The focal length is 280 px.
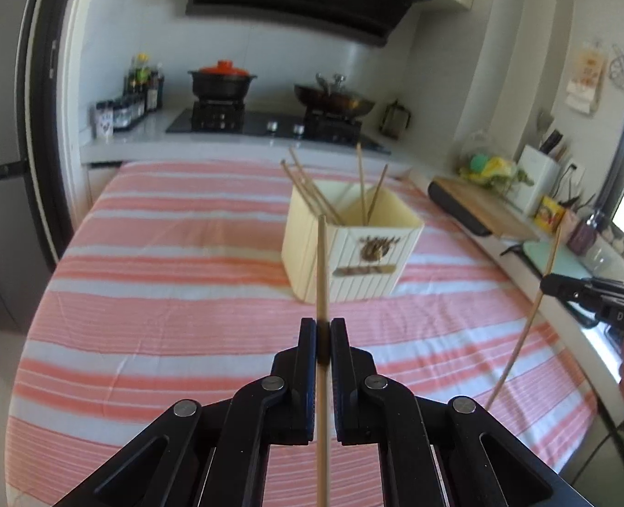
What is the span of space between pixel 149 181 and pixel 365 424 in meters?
0.653

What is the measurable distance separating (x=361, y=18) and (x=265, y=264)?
1.134 meters

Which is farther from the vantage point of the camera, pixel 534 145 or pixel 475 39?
pixel 534 145

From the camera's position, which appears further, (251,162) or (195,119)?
(195,119)

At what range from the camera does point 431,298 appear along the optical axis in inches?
17.25

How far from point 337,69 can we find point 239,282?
1.188m

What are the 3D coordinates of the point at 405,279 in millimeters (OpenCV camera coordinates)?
(158, 44, 463)

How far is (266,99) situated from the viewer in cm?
114.5

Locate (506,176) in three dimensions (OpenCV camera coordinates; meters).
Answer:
(0.702, -0.282, 0.827)

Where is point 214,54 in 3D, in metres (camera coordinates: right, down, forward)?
(-0.424, -0.850, 0.945)

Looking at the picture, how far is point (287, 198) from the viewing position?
0.608 m

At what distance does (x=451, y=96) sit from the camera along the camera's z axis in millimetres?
922

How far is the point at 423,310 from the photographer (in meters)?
0.411

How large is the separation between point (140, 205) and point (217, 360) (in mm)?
365

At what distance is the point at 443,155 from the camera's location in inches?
39.76

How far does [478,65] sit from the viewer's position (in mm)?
761

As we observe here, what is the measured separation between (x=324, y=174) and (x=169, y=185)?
413mm

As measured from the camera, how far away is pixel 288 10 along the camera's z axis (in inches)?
32.68

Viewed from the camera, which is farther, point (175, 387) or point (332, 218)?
point (332, 218)

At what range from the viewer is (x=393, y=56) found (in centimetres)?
112.5

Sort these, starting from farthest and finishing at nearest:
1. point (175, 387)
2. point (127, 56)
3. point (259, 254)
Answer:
point (127, 56), point (259, 254), point (175, 387)

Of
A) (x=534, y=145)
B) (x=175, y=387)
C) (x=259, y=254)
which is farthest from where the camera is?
(x=534, y=145)

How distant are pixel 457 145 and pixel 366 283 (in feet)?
2.967
